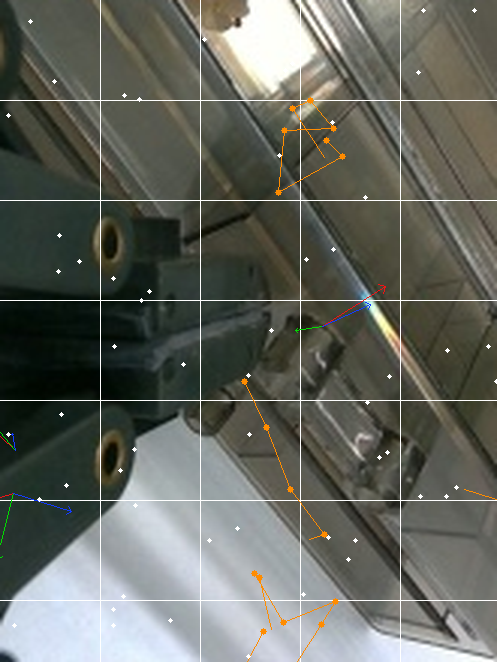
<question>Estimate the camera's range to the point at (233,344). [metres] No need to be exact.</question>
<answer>0.09m</answer>
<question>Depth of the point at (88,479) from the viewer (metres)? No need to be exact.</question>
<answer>0.07m</answer>
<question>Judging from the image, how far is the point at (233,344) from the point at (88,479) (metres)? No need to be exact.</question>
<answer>0.03m</answer>
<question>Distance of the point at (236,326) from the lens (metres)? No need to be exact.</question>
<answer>0.09m</answer>
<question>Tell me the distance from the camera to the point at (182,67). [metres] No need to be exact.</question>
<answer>0.09m</answer>
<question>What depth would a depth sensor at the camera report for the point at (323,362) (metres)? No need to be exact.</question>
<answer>0.11m</answer>
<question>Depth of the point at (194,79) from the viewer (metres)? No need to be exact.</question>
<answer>0.09m</answer>
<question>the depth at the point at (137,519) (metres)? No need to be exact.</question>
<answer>0.18m</answer>
